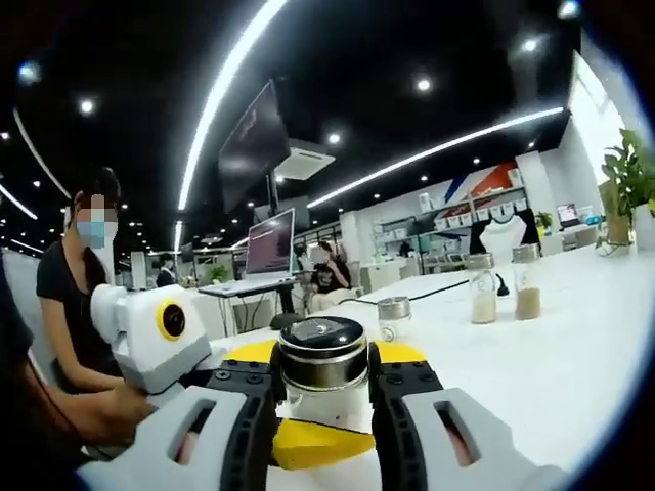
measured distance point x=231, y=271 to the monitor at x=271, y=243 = 16.2 ft
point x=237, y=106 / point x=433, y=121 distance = 9.7 ft
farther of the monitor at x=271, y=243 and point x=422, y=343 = the monitor at x=271, y=243
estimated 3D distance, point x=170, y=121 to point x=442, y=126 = 13.8 ft
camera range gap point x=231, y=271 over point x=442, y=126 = 7.3 ft
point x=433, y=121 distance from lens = 9.2 ft
